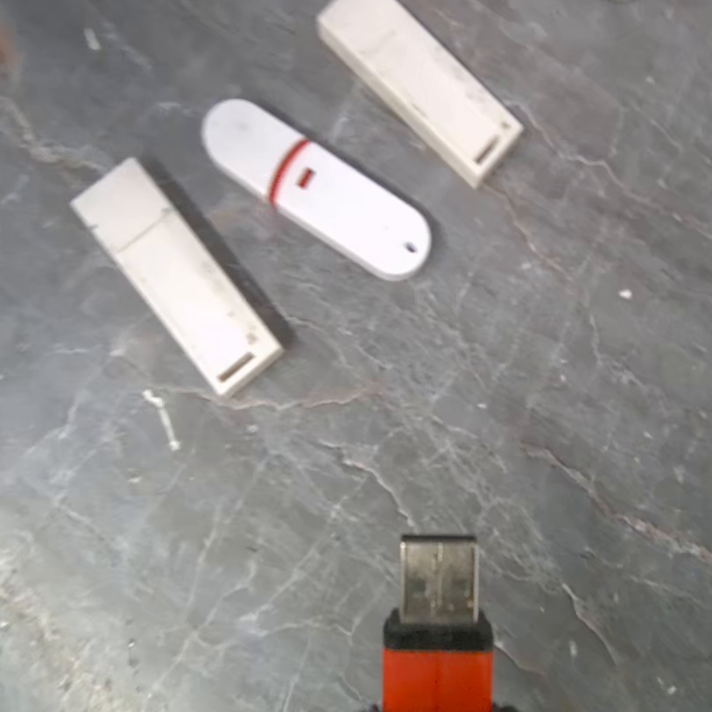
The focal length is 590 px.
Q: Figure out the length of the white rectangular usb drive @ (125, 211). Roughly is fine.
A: Approximately 0.06 meters.
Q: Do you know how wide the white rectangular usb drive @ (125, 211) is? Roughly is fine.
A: That'd be about 0.02 meters.
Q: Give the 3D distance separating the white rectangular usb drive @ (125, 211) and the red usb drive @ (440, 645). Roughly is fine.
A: I get 0.12 meters.
